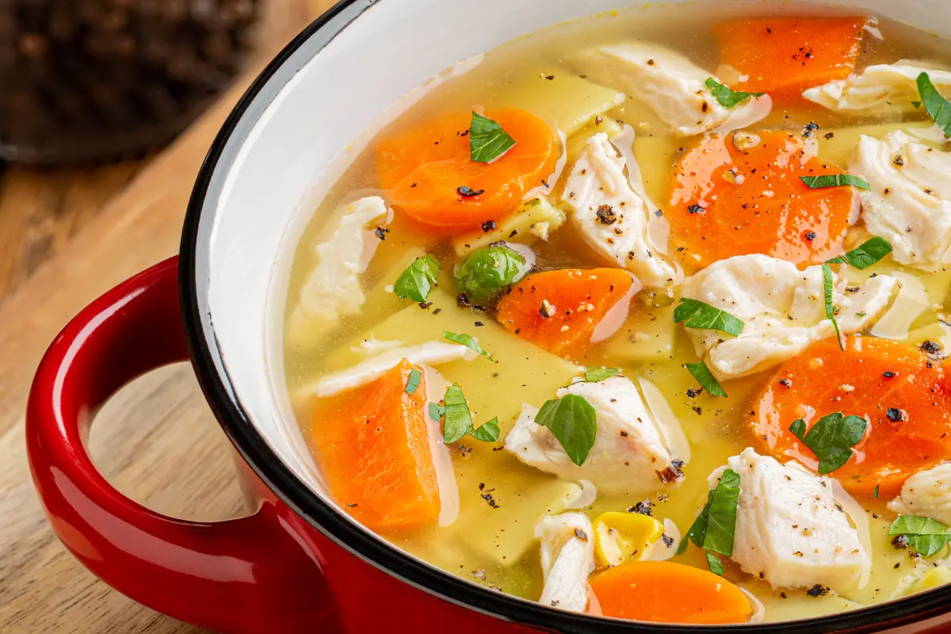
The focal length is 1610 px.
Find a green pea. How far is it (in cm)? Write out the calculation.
Position in the image: (490, 272)
Opposite edges: (456, 284), (524, 258)
Apparent size = sqrt((524 - 456)**2 + (284 - 258)**2) = 73 px
Real size ~ 1.1 cm
Distance from the camera = focal length * real size / apparent size = 1610 * 1.1 / 73 = 24.3 cm
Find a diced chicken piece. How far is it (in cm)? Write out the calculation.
Position in the image: (776, 311)
Opposite edges: (686, 330), (890, 295)
Apparent size = sqrt((890 - 686)**2 + (330 - 295)**2) = 207 px
Real size ~ 3.0 cm
Distance from the camera = focal length * real size / apparent size = 1610 * 3.0 / 207 = 23.3 cm
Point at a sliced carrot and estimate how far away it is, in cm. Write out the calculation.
Position in the image: (755, 203)
Opposite edges: (667, 199), (850, 208)
Apparent size = sqrt((850 - 667)**2 + (208 - 199)**2) = 183 px
Real size ~ 2.8 cm
Distance from the camera = focal length * real size / apparent size = 1610 * 2.8 / 183 = 24.6 cm
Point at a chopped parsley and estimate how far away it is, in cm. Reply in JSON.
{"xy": [831, 438], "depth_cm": 21.8}
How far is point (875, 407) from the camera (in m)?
0.221
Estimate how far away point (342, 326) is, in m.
0.238
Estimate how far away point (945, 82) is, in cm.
25.9
